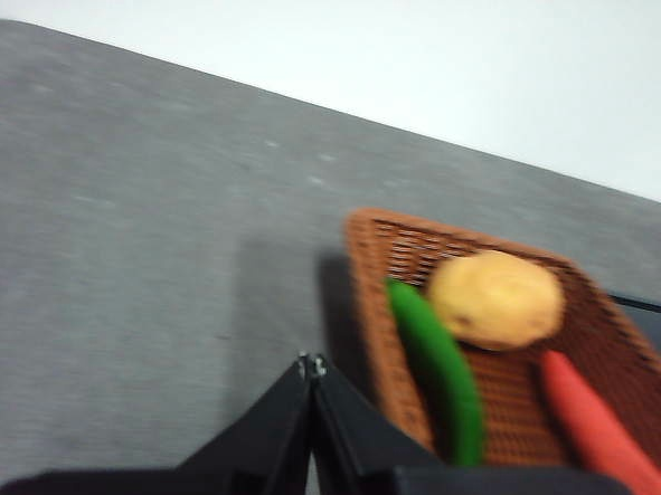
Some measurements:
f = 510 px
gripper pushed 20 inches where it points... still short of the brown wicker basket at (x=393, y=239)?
no
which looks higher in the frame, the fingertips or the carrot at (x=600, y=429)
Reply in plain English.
The fingertips are higher in the frame.
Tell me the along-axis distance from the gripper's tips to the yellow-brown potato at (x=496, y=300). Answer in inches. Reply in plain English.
The approach depth from the fingertips to the yellow-brown potato at (x=496, y=300) is about 6.9 inches.
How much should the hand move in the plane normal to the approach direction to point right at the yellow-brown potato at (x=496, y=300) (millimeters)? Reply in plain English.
To center the yellow-brown potato at (x=496, y=300) on the tool axis, the gripper moves 115 millimeters to the right and 58 millimeters down.
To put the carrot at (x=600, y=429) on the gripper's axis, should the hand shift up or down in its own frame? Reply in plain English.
In the gripper's own frame, the vertical direction toward the carrot at (x=600, y=429) is down.
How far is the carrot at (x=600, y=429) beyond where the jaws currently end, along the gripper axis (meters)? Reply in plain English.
In the gripper's forward direction, the gap from the tips to the carrot at (x=600, y=429) measures 0.117 meters.
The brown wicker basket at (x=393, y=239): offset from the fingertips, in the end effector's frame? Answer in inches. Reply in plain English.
In the end effector's own frame, reaching the brown wicker basket at (x=393, y=239) takes a move of 2.4 inches to the right, 1.5 inches down and 9.5 inches forward.
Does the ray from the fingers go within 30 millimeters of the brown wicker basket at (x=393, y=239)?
no
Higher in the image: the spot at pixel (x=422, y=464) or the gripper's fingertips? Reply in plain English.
The gripper's fingertips are higher in the image.
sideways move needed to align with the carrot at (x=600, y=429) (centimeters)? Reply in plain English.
To be in line with the carrot at (x=600, y=429), the fingertips should slide 15.8 centimeters to the right.
